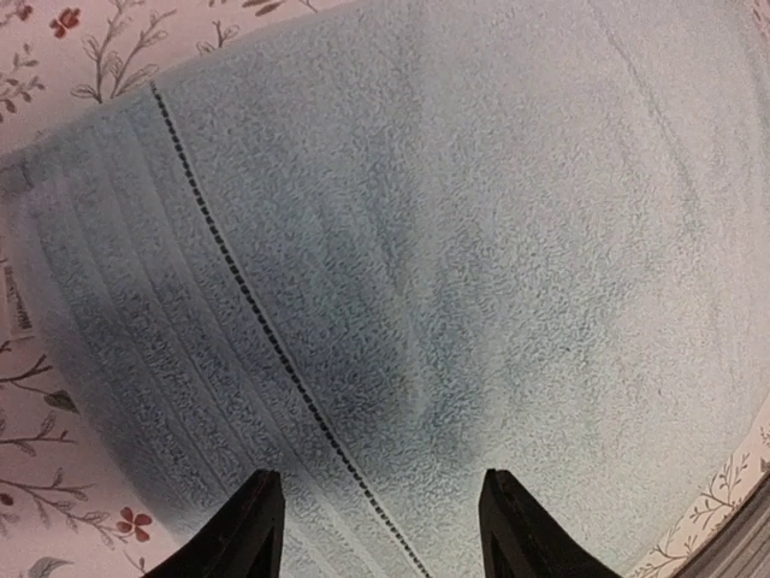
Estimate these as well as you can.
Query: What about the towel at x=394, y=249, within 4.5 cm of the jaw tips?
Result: no
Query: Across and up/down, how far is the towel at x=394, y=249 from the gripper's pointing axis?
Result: right: 0.4 cm, up: 3.7 cm
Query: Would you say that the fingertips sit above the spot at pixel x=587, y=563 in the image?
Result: yes
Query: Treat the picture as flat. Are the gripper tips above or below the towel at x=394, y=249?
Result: below
